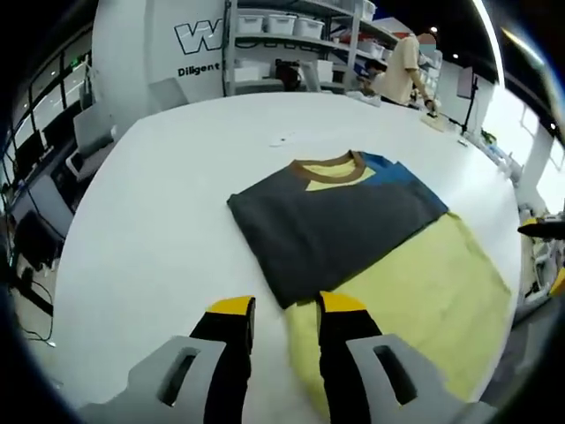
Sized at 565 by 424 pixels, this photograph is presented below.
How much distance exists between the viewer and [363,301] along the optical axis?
15.1 centimetres

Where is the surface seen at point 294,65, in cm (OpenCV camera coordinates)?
(11.0, -209.6, 209.2)

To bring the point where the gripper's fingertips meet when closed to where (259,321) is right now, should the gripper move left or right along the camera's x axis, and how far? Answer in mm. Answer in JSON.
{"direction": "left", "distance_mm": 21}

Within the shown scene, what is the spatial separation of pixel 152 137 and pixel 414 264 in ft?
2.136

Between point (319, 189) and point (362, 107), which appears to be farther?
point (362, 107)

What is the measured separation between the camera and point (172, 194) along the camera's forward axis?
241mm

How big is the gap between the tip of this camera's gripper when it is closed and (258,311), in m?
0.047

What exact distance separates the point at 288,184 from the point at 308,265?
0.413 feet

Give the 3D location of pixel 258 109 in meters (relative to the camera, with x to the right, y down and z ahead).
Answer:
(-0.094, -0.336, 0.549)

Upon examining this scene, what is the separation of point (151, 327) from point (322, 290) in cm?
16.9

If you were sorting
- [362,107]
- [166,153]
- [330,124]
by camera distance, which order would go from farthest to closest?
[362,107] > [330,124] > [166,153]

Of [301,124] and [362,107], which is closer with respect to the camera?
[301,124]

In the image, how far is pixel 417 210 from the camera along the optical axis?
9.39 inches

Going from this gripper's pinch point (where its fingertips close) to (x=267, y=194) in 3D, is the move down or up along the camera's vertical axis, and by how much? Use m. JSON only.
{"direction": "up", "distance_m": 0.073}

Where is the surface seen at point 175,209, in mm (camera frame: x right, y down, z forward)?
(-151, -3, 222)

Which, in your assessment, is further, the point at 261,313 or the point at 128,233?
the point at 128,233

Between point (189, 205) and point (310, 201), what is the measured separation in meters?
0.161

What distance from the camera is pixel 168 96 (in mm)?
1197

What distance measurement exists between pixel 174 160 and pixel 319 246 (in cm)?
31.3

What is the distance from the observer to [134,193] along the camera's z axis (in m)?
0.241

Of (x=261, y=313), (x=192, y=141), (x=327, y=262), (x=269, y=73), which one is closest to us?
(x=261, y=313)

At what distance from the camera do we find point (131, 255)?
164mm

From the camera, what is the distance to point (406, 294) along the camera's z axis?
0.504 ft

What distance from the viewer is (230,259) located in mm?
180

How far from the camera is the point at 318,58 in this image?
7.004 ft

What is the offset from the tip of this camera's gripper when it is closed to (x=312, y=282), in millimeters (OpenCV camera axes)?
(26, 14, 39)

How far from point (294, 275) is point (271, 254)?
0.102 feet
